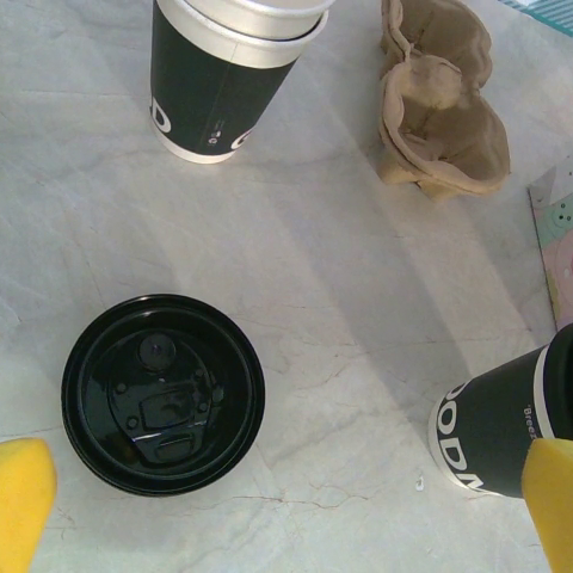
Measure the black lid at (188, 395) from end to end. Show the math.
Real span ≈ 8.9 cm
Edge pixels: (62, 395), (264, 395)
Span in pixels = 264 - 62 = 202 px
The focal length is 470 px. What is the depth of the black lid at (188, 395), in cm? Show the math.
Depth = focal length × real span / span in pixels = 470 × 8.9 / 202 = 20.7 cm
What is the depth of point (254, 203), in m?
0.308
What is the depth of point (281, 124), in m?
0.343
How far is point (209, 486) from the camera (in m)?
0.232
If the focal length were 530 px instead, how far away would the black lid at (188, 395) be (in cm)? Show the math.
Depth = focal length × real span / span in pixels = 530 × 8.9 / 202 = 23.4 cm
